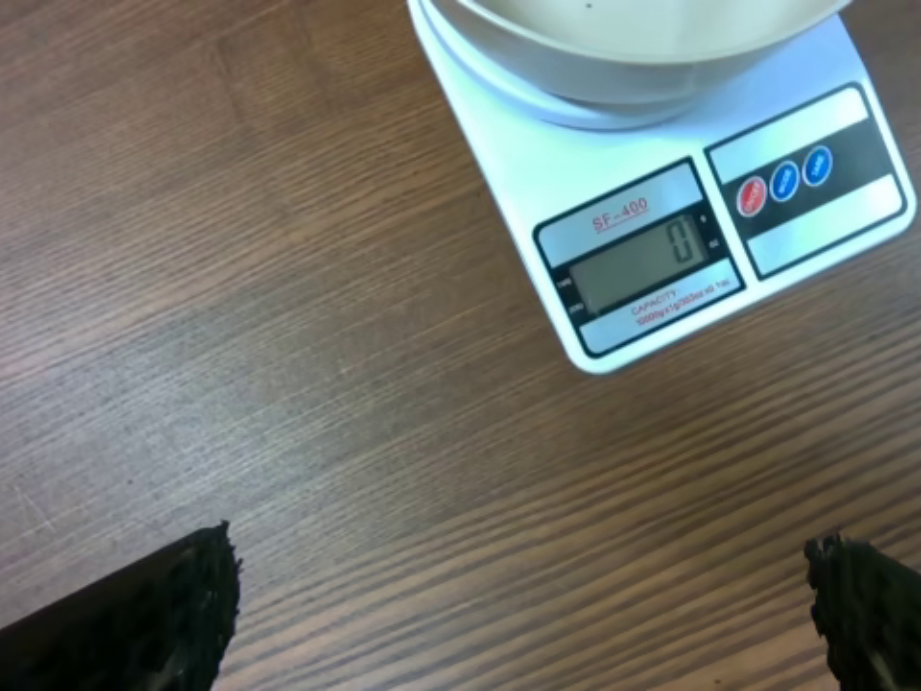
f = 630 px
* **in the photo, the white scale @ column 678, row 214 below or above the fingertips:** Above
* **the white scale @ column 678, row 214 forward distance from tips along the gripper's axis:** 16.5 centimetres
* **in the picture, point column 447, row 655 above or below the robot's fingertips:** Below
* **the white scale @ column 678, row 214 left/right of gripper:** Right
